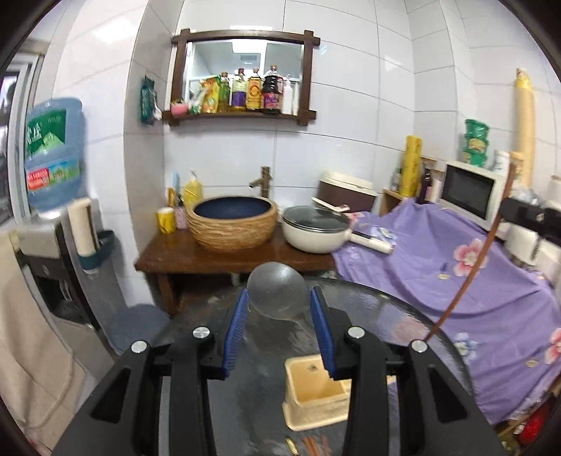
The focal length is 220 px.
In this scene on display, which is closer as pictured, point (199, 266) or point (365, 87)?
point (199, 266)

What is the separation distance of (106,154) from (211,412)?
2.847 feet

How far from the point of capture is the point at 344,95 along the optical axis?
967 millimetres

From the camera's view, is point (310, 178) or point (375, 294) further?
point (310, 178)

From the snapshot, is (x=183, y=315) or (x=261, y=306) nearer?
(x=261, y=306)

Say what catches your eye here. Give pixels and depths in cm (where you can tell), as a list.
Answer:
- round glass table (403, 315)
- ladle bowl (276, 293): 12.4 cm

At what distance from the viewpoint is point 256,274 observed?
0.129 meters

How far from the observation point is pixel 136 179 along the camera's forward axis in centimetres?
70.8

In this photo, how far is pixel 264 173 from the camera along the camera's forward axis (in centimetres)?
100.8

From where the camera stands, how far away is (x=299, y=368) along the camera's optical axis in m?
0.260

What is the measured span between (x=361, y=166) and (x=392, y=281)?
0.724 m

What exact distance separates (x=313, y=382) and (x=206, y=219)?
62.6 cm

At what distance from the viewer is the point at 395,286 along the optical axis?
73.1 centimetres

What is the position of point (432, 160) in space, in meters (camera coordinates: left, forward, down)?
(-0.839, 0.912, -0.426)

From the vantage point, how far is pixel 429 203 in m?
0.902

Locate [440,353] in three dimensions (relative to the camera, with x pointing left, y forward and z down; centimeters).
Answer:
(-41.6, 38.0, 30.2)

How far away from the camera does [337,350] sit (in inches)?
2.75

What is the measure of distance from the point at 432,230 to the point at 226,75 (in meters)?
1.221
